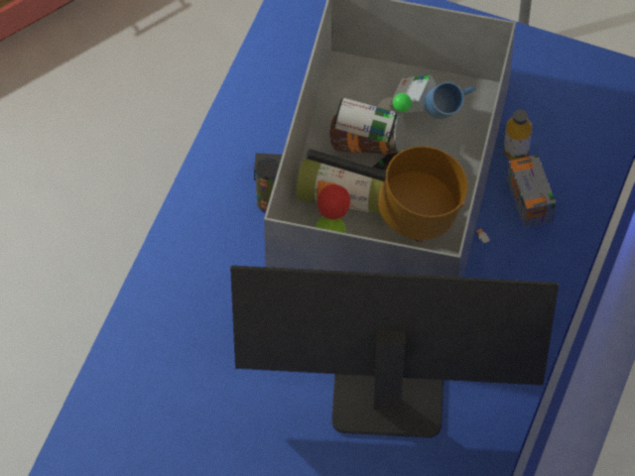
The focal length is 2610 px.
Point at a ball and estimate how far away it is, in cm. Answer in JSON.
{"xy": [402, 102], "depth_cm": 548.5}
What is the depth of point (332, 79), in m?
5.678
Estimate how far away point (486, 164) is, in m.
5.440
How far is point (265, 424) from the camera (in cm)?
522.4
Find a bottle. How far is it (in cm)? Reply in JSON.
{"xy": [518, 136], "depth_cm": 549.1}
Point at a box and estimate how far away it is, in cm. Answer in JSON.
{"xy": [531, 191], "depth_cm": 543.6}
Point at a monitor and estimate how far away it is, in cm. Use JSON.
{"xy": [391, 337], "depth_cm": 501.0}
